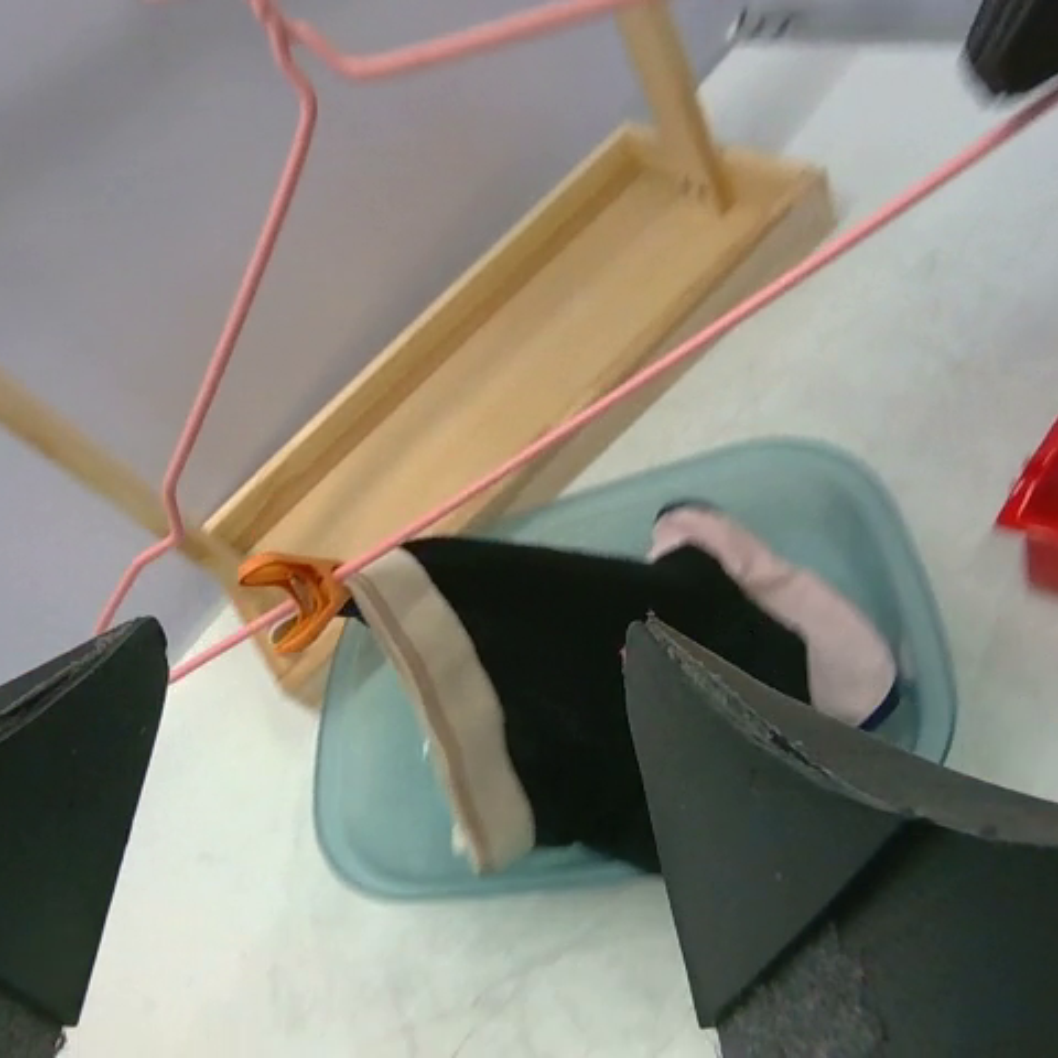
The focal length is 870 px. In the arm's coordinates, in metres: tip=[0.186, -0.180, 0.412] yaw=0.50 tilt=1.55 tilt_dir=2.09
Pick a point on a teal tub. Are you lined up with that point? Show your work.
Teal tub: pixel (366, 816)
Spot straight below the gripper: (806, 1013)
Offset right in the picture ≈ -0.227 m
Offset up in the picture ≈ 0.116 m
Picture right, in the arm's axes = (cos(yaw), sin(yaw)) = (cos(0.50), sin(0.50)) = (0.878, 0.479)
Picture up, in the arm's axes = (-sin(yaw), cos(yaw)) = (-0.479, 0.878)
Move = offset right × picture right + offset up × picture up = -0.227 × (0.878, 0.479) + 0.116 × (-0.479, 0.878) = (-0.255, -0.007) m
Target = tip + move = (0.186, -0.180) + (-0.255, -0.007) = (-0.069, -0.187) m
Distance to move = √((-0.255)² + (-0.007)²) = 0.255 m
Lined up (within 0.02 m)? 0.255 ≥ 0.02, so no
